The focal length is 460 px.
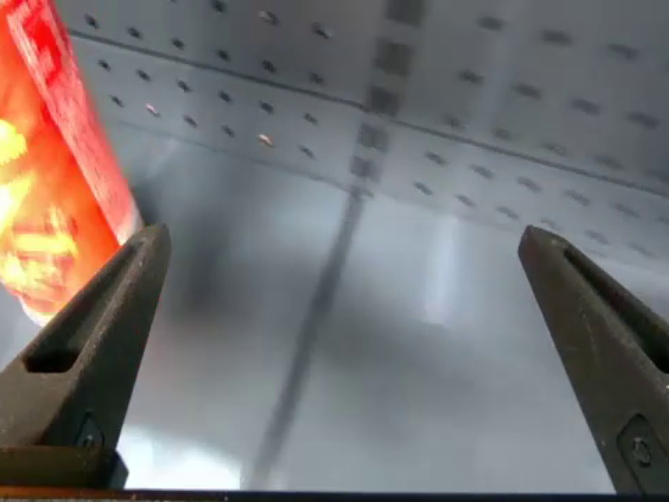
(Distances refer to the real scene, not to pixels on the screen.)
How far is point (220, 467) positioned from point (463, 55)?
195 mm

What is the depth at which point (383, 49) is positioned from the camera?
18.7cm

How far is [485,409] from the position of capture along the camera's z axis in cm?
22.2

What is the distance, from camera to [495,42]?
0.557 feet

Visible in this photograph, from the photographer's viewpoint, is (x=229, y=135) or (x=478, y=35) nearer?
(x=478, y=35)

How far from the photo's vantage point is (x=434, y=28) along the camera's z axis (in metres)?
0.172

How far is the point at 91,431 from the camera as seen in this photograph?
7.7 centimetres

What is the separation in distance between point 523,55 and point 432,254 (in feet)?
0.386

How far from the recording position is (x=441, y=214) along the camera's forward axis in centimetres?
26.1

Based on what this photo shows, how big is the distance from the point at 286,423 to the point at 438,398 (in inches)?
2.89

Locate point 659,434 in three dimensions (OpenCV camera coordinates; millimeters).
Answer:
(51, 29, 75)

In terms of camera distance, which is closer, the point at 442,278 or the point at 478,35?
the point at 478,35

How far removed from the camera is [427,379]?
0.228 meters

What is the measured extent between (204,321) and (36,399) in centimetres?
16.6

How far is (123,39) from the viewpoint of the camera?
0.221 m

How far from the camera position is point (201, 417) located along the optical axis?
20.7 cm

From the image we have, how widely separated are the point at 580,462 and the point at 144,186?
267 millimetres

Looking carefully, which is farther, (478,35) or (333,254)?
(333,254)

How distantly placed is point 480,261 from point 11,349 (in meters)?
0.241

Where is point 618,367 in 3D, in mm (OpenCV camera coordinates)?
(51, 21, 85)

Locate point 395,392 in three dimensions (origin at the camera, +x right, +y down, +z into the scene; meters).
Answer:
(0.029, 0.068, 0.223)
